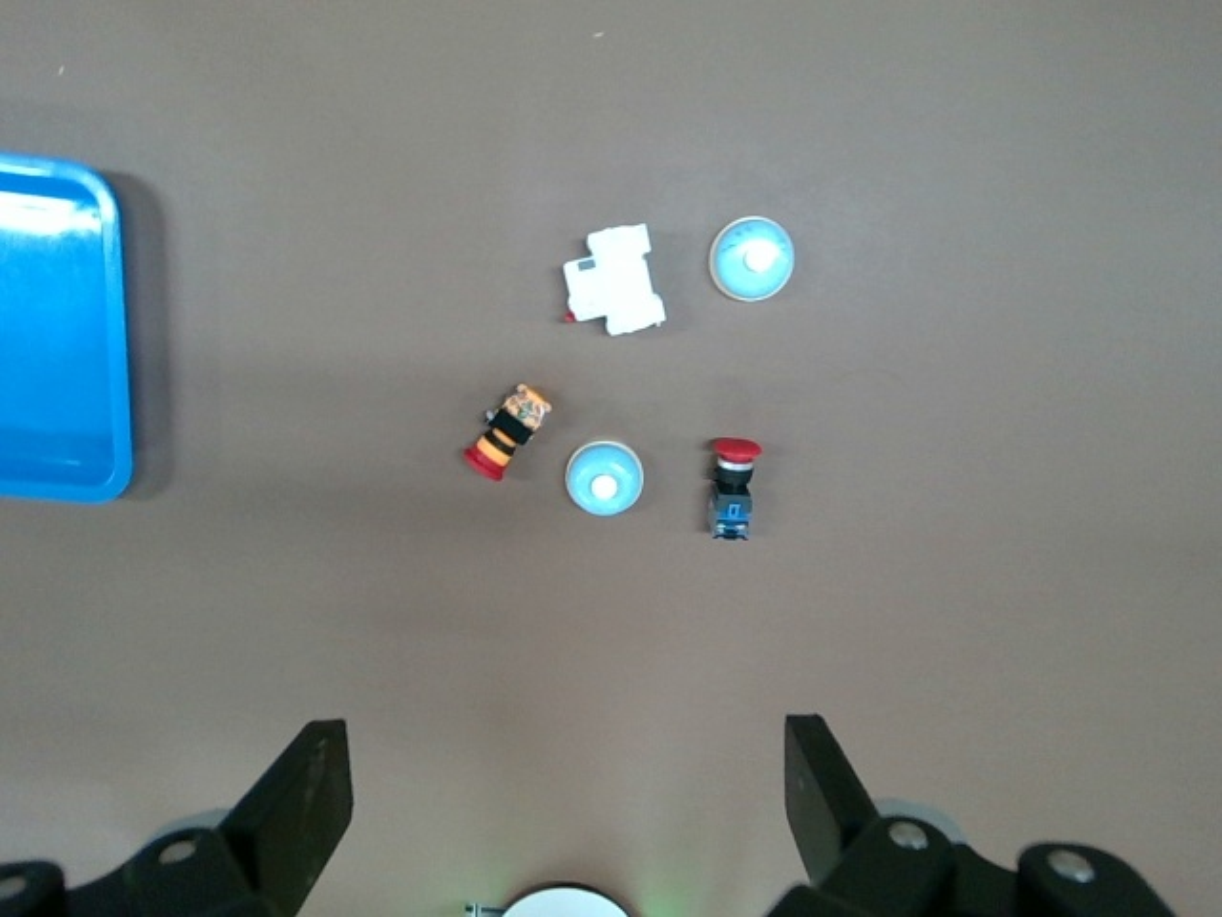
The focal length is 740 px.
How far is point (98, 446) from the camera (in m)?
0.616
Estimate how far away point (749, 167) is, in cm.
56.8
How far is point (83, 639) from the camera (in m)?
0.659
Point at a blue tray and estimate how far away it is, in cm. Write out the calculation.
Location: (65, 400)
Opposite edges: (65, 163), (65, 499)
Size in pixels = 499 - 163 = 336 px
Actual size ≈ 26.0 cm
Depth = focal length * actual size / size in pixels = 740 * 26.0 / 336 = 57.3 cm
